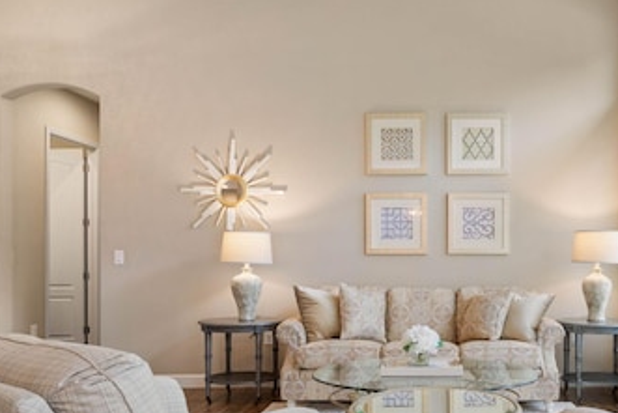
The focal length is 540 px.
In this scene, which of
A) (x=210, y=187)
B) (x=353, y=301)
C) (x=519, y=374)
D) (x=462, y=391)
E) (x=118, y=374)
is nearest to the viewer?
(x=118, y=374)

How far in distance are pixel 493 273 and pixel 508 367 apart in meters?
1.73

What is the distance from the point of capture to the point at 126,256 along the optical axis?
499 cm

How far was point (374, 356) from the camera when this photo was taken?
3.65 meters

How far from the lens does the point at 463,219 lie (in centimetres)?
440

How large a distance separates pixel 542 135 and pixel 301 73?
6.92ft

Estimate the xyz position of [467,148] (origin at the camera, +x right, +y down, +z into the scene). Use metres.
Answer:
(1.35, -0.49, 4.46)

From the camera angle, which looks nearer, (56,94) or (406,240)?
(406,240)

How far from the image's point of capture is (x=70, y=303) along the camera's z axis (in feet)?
20.8

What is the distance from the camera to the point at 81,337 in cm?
632

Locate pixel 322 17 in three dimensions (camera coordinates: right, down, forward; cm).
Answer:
(16, -157, 487)

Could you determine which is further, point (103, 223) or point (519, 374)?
point (103, 223)

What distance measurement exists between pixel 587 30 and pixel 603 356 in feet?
8.97

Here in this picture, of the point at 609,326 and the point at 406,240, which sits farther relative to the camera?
the point at 406,240

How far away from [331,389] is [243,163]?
6.96 feet

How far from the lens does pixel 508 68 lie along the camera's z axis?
4.48 metres

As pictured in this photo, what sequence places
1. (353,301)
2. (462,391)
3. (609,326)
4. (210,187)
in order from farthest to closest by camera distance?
1. (210,187)
2. (353,301)
3. (609,326)
4. (462,391)

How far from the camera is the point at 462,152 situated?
4.46 m

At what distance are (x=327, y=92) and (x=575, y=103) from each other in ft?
6.91

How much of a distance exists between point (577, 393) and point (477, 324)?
0.90 meters

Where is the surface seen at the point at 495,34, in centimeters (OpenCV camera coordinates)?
(159, -144, 452)

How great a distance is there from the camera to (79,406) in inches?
50.6

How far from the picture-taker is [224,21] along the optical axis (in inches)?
198
